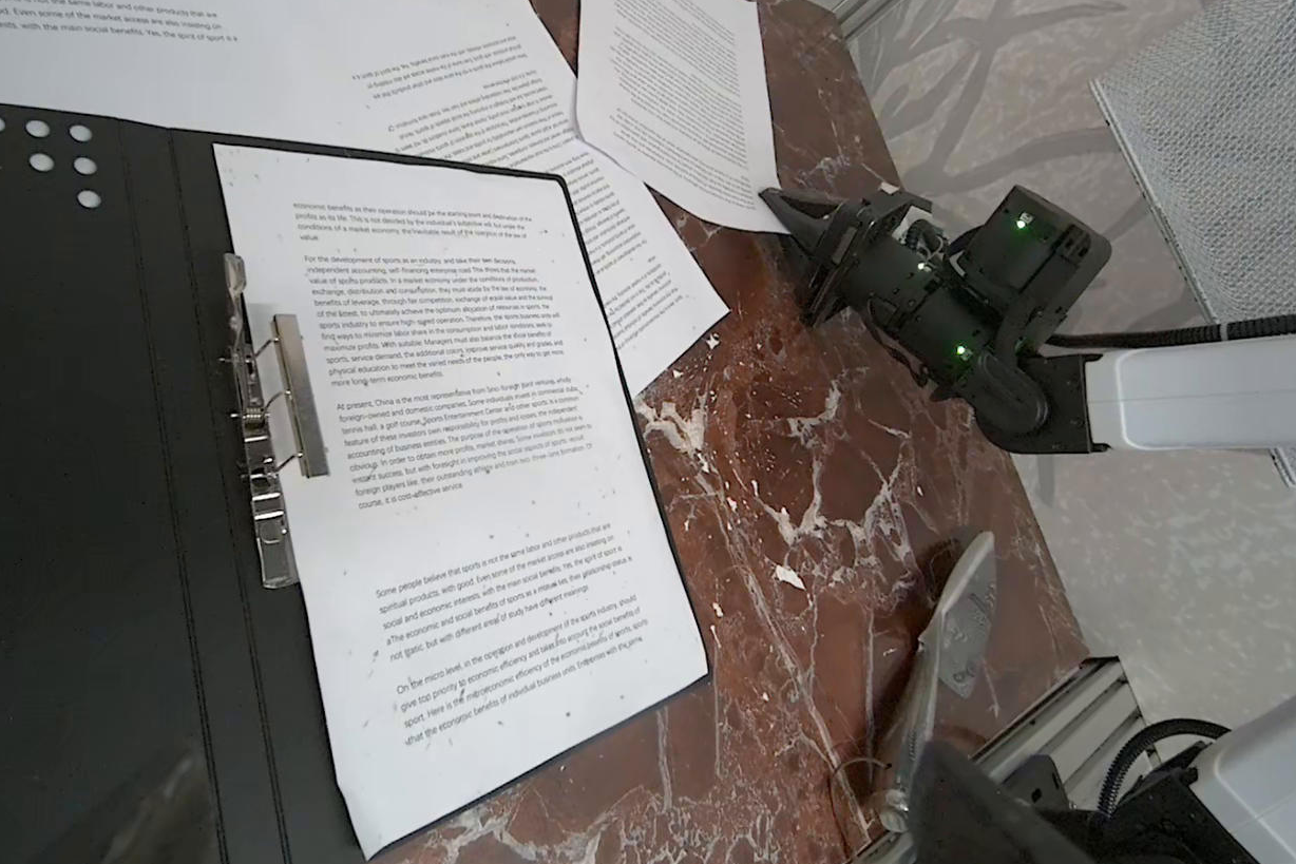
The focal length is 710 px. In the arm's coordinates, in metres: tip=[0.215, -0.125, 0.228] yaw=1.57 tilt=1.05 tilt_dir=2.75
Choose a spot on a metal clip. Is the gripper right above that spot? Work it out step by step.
Metal clip: pixel (291, 389)
Going straight down, the gripper lands at: (213, 774)
Error right in the image ≈ 0.000 m
Error up in the image ≈ 0.133 m
Image right, in the arm's axes = (cos(yaw), sin(yaw)) = (cos(1.57), sin(1.57)) = (0.001, 1.000)
Image up, in the arm's axes = (-sin(yaw), cos(yaw)) = (-1.000, 0.001)
Move = error right · image right + error up · image up = 0.000 · (0.001, 1.000) + 0.133 · (-1.000, 0.001) = (-0.133, 0.000) m
Target = tip + move = (0.215, -0.125) + (-0.133, 0.000) = (0.082, -0.125) m
Distance to move = √((-0.133)² + 0.000²) = 0.133 m
Lined up (within 0.02 m)? 0.133 ≥ 0.02, so no
